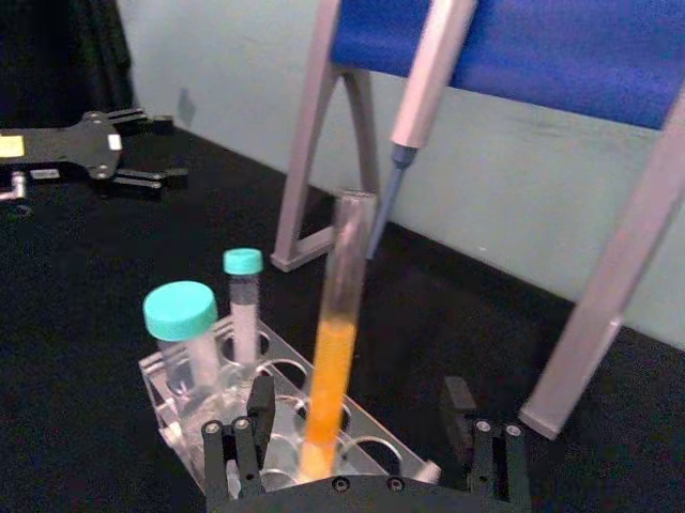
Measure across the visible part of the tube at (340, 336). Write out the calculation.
Real size ≈ 2.0 cm
Edge pixels: (316, 333), (355, 339)
Apparent size = √((355 − 316)² + (339 − 333)²) = 39 px
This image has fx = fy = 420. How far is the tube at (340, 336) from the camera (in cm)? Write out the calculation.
Distance = focal length × real size ÷ apparent size = 420 × 2.0 ÷ 39 = 21.5 cm
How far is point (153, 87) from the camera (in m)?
0.86
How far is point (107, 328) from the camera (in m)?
0.36
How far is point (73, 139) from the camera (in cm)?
35.4
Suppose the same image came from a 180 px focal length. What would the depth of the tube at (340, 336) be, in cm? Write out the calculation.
Distance = focal length × real size ÷ apparent size = 180 × 2.0 ÷ 39 = 9.2 cm
